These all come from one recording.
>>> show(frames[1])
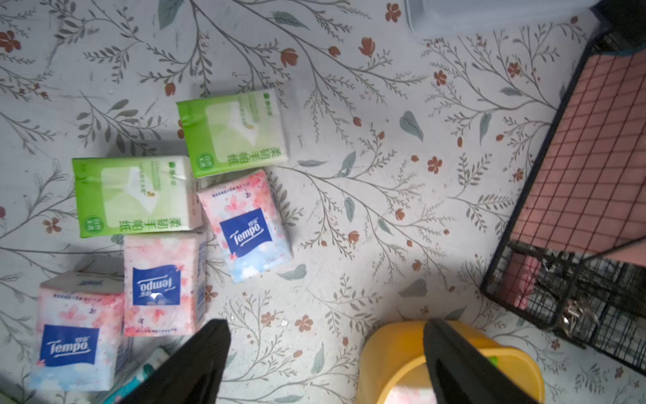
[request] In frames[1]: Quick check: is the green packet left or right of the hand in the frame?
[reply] Left.
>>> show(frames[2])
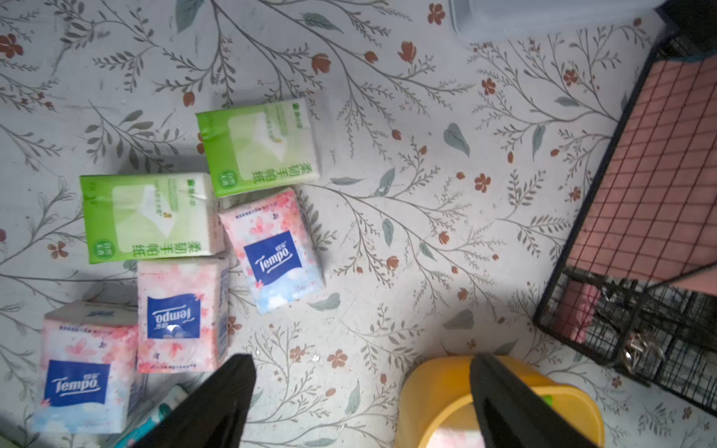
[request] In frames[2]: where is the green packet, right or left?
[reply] Left.
